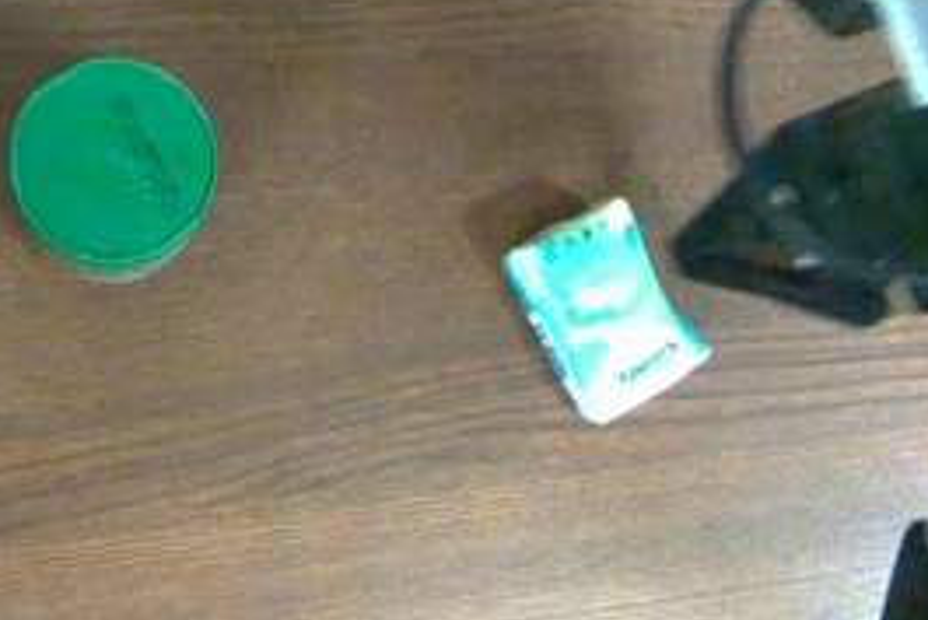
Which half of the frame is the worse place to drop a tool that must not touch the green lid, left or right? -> left
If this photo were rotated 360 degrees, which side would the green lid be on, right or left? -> left
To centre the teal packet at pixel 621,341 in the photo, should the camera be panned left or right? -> right
